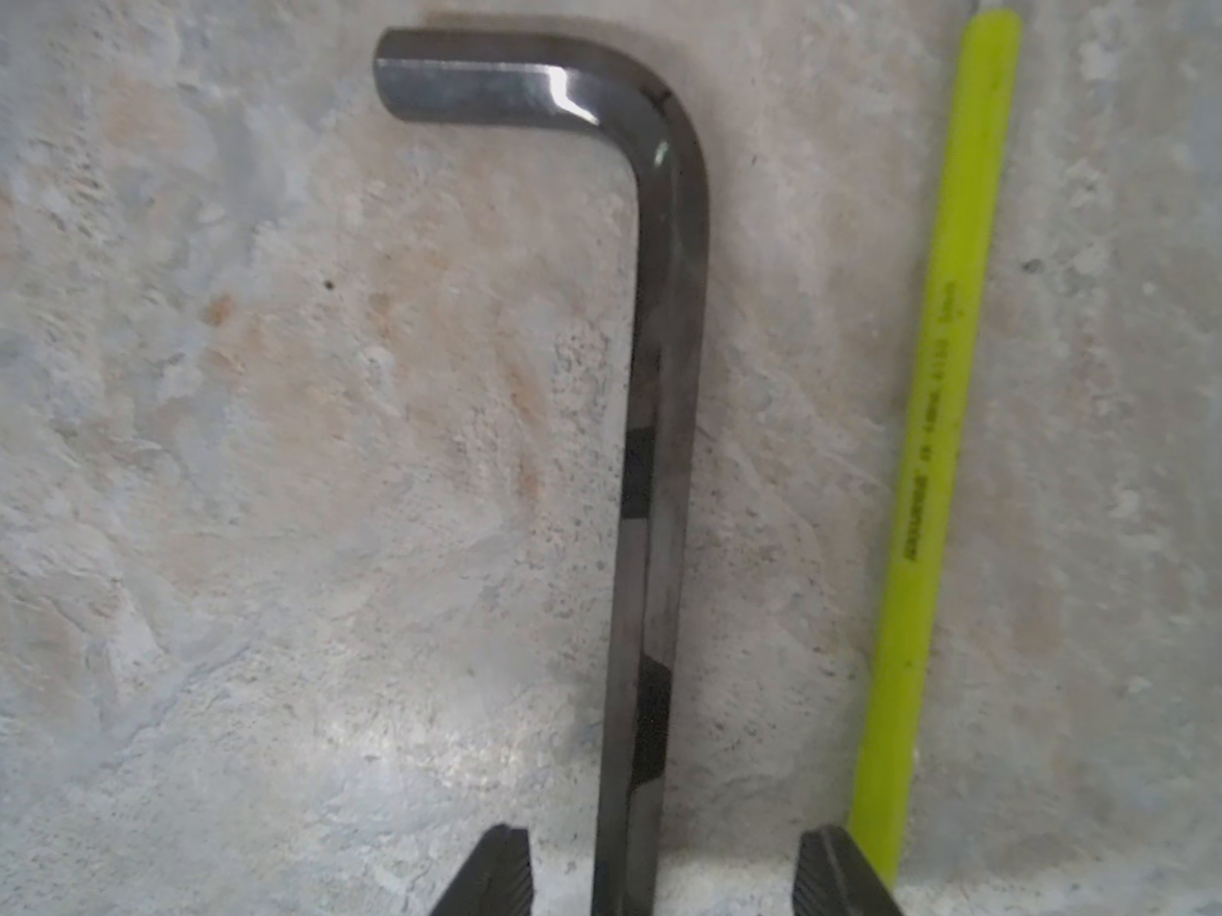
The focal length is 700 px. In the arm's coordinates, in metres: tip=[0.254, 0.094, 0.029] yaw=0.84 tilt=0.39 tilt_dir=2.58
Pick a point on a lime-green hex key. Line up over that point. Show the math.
Lime-green hex key: pixel (986, 72)
Where the gripper would land: (675, 784)
Offset right in the image ≈ 0.042 m
Offset up in the image ≈ 0.099 m
Image right, in the arm's axes = (cos(yaw), sin(yaw)) = (cos(0.84), sin(0.84)) = (0.667, 0.745)
Image up, in the arm's axes = (-sin(yaw), cos(yaw)) = (-0.745, 0.667)
Move = offset right × image right + offset up × image up = 0.042 × (0.667, 0.745) + 0.099 × (-0.745, 0.667) = (-0.046, 0.097) m
Goal = tip + move = (0.254, 0.094) + (-0.046, 0.097) = (0.208, 0.191) m
Length of the move = √((-0.046)² + 0.097²) = 0.107 m
Lined up before the move (within 0.02 m)? 0.107 ≥ 0.02, so no
